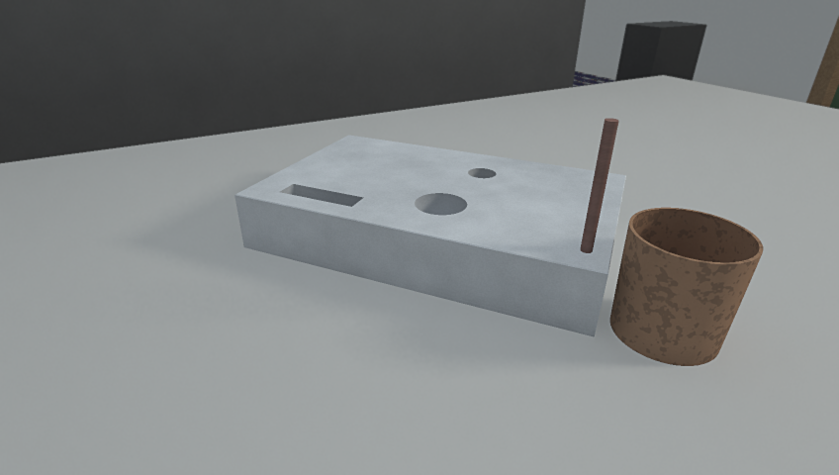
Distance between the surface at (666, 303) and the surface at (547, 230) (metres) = 0.069
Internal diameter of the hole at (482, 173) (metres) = 0.019
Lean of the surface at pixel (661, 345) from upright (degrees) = 2
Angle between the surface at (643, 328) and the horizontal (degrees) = 88
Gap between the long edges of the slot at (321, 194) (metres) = 0.014
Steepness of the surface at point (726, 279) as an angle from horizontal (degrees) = 89
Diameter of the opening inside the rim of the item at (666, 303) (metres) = 0.050
